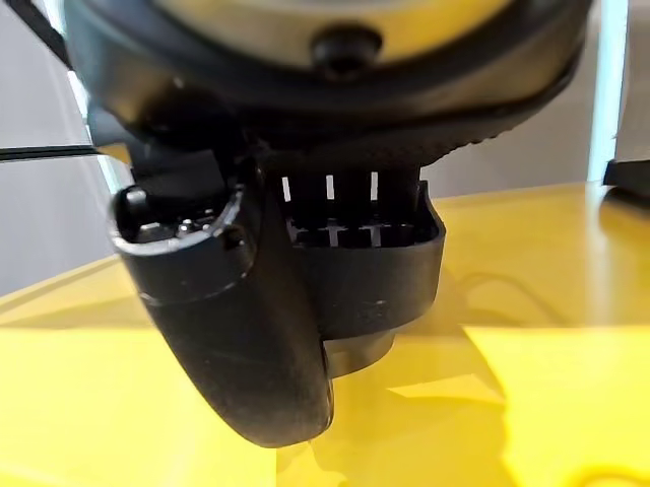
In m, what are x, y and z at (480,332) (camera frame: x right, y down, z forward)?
(0.078, 0.039, 0.151)

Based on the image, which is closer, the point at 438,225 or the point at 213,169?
the point at 213,169

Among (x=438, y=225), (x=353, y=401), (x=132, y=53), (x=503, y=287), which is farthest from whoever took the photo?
(x=503, y=287)

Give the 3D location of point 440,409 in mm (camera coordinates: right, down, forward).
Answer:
(46, 61, 119)

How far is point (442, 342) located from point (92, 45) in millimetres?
159

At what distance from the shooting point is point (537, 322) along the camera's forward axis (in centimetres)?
14.2

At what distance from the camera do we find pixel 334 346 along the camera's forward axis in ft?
0.290

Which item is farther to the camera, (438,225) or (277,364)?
(438,225)

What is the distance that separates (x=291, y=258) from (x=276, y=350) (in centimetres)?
2.0

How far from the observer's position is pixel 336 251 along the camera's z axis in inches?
3.12

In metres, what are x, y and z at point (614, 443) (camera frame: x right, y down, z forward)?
(0.094, 0.062, 0.096)

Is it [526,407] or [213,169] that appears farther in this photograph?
[526,407]

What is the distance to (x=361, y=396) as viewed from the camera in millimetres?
129

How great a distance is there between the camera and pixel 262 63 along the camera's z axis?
0.150 ft

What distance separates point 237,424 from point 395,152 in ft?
0.237

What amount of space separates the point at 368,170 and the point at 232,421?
68mm

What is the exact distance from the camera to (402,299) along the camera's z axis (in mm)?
87

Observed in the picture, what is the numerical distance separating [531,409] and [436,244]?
8.0 centimetres

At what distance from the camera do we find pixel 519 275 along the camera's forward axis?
185mm

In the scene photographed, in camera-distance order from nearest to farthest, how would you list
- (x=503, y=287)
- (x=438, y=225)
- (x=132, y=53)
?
1. (x=132, y=53)
2. (x=438, y=225)
3. (x=503, y=287)

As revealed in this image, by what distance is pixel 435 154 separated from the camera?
2.60 inches

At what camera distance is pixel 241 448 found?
0.383 feet

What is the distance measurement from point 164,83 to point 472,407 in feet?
0.454
